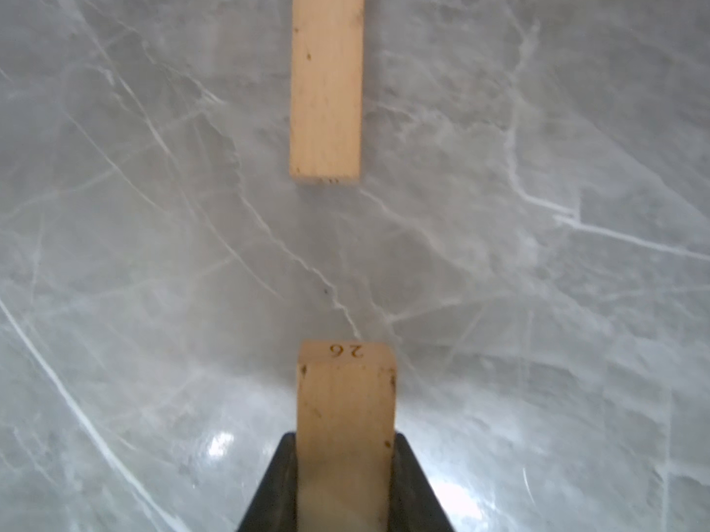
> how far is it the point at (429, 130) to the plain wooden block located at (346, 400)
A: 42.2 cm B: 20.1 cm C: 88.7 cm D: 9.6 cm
D
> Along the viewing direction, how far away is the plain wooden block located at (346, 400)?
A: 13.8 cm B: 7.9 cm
B
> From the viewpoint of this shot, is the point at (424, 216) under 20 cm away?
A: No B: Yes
B
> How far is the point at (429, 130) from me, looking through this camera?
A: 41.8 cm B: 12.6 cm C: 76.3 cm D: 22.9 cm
B
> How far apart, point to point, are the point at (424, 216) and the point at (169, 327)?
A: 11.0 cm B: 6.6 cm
A
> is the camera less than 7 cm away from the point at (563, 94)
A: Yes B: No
B
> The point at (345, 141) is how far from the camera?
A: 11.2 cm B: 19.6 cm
A
